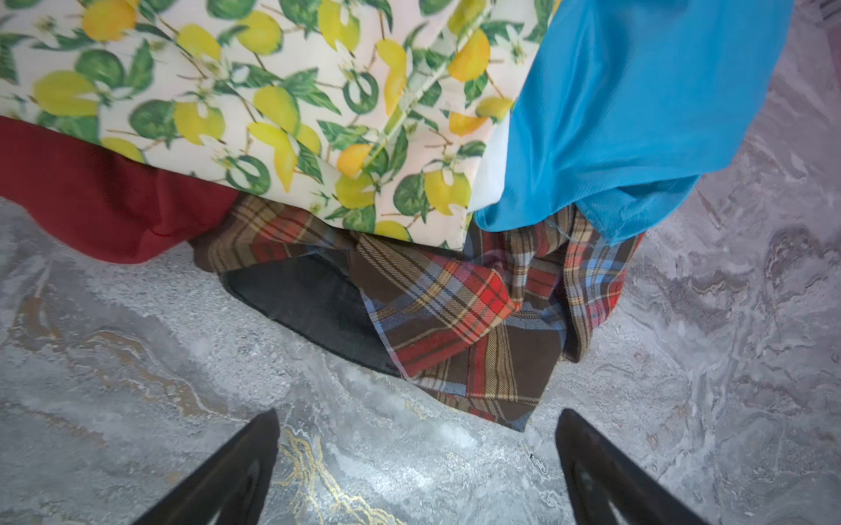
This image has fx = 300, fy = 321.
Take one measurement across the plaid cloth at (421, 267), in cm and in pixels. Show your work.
True size ≈ 23.1 cm
Opposite edges: (270, 201), (589, 340)
Apparent size = √((589 − 270)² + (340 − 201)²) = 348 px
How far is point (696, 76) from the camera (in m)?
0.162
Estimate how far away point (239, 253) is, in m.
0.170
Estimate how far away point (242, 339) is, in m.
0.206
